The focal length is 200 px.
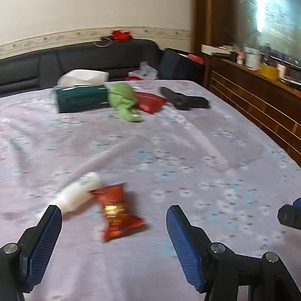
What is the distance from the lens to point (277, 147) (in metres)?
0.411

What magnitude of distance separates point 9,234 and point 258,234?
329 millimetres

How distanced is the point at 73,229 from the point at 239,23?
1466 millimetres

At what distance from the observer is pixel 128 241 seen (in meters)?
0.211

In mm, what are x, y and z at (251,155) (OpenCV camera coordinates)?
(217, 9, 380)

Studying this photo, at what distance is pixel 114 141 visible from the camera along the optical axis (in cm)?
37.9

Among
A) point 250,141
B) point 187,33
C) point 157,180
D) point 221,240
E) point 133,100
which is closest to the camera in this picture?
point 221,240

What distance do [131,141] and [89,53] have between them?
1.287 meters

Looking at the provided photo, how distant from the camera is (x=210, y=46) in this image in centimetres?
121.8

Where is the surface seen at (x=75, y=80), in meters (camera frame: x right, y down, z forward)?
(-0.198, -0.194, 0.484)

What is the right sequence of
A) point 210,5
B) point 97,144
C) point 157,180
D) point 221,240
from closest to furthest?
point 221,240 < point 157,180 < point 97,144 < point 210,5

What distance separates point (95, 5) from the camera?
51.74 inches

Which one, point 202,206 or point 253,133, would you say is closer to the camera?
point 202,206

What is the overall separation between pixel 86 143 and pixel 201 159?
221 millimetres

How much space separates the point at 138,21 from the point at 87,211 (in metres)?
1.760

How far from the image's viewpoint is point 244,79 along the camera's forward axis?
939mm

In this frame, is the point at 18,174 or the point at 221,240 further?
the point at 18,174

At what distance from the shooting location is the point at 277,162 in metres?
0.363

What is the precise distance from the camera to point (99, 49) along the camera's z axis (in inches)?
53.84

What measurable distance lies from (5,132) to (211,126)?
19.87 inches

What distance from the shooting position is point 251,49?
0.901 metres

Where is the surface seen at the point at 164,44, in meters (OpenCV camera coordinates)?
(0.165, -0.982, 1.660)

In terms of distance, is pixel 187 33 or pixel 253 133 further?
pixel 187 33
